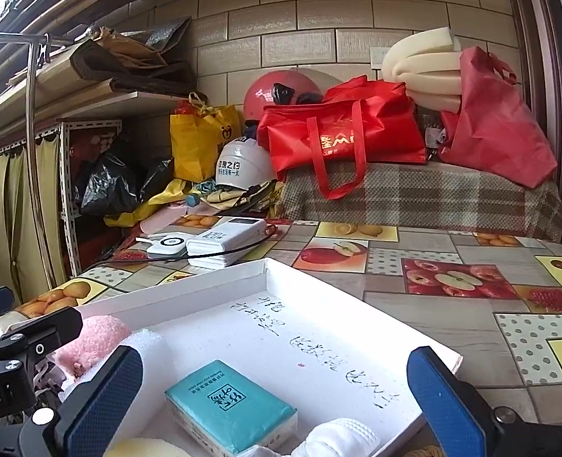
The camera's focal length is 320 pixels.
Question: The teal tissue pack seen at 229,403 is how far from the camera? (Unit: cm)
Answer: 16.3 cm

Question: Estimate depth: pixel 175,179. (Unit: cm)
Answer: 98.5 cm

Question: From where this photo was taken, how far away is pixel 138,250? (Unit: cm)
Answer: 51.5 cm

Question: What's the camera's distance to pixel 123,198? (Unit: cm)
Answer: 93.9 cm

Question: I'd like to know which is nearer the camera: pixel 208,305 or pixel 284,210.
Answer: Pixel 208,305

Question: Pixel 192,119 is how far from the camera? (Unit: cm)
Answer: 89.0 cm

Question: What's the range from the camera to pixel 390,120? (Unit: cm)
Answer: 66.5 cm

